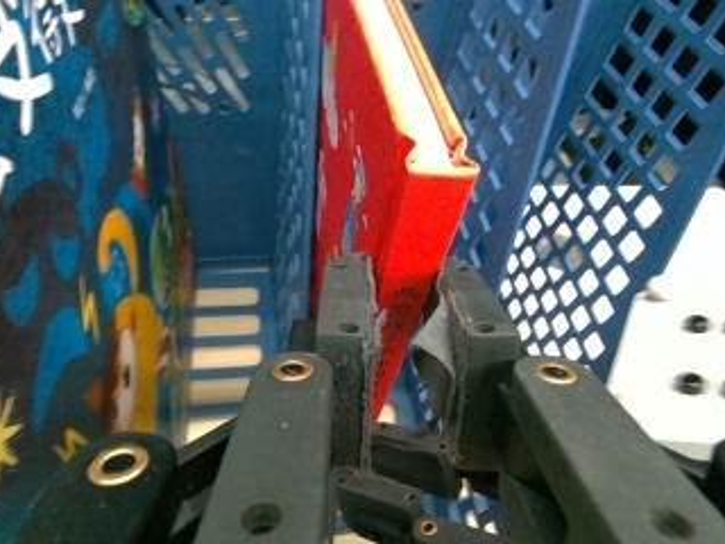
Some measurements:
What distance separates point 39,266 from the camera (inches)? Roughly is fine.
About 4 inches.

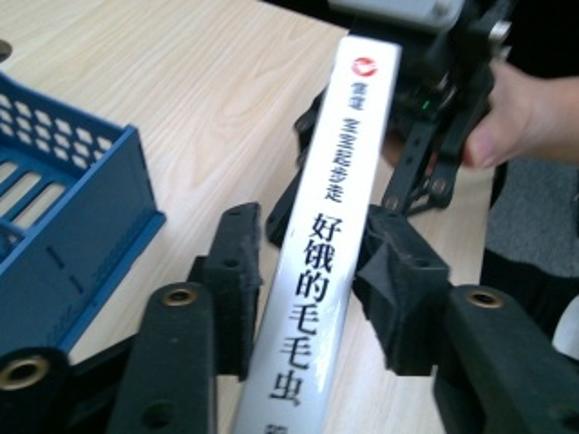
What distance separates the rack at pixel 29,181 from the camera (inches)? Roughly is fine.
About 12 inches.

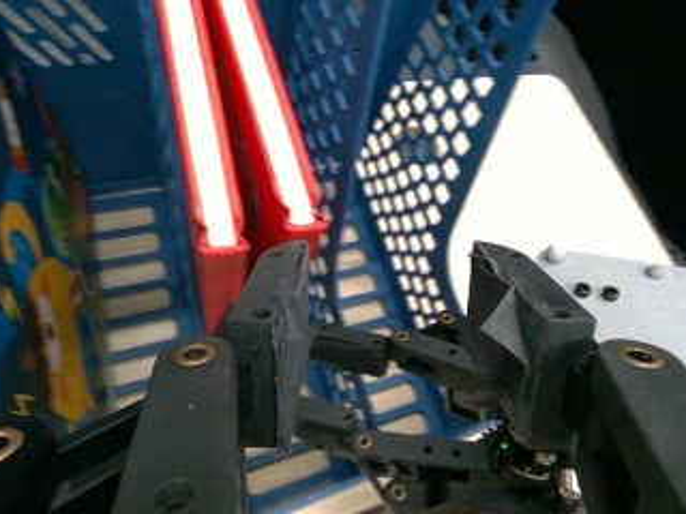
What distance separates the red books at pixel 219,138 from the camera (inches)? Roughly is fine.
About 5 inches.

